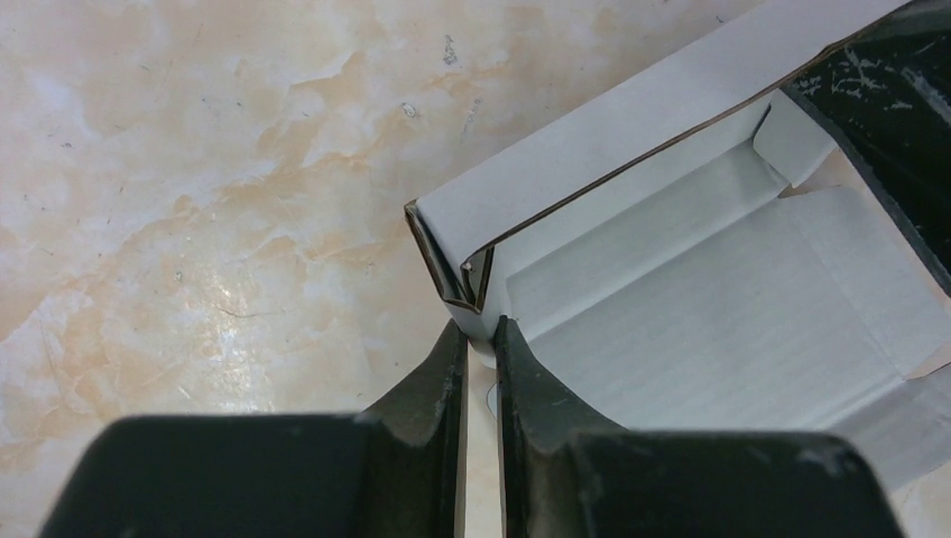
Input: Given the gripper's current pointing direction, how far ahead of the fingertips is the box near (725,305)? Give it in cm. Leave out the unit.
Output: 2.4
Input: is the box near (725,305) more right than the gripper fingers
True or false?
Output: true
